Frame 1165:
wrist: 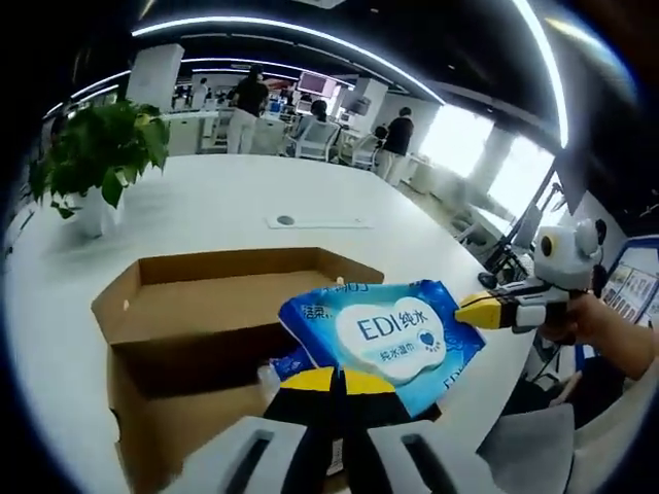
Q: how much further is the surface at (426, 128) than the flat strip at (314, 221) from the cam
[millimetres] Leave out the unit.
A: 3512
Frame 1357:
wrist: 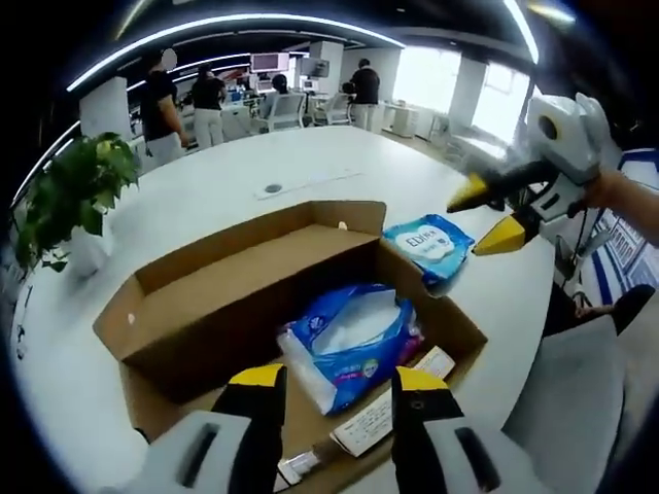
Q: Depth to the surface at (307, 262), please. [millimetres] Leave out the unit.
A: 195
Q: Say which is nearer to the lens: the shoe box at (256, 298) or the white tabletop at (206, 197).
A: shoe box
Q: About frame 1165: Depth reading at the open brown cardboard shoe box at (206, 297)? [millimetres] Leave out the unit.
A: 221
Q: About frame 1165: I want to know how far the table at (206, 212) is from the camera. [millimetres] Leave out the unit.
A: 421
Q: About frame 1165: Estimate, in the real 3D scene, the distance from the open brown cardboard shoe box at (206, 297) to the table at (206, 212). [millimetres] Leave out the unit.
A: 299
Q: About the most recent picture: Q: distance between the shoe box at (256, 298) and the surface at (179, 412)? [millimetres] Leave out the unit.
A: 166
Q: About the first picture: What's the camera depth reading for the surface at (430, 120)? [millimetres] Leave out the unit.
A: 3924
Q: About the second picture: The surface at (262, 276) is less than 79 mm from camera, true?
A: nope
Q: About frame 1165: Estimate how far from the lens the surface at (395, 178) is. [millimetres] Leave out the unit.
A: 3412
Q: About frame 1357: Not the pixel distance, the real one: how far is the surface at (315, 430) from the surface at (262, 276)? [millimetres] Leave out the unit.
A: 157
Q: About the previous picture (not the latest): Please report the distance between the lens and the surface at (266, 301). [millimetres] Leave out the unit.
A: 236
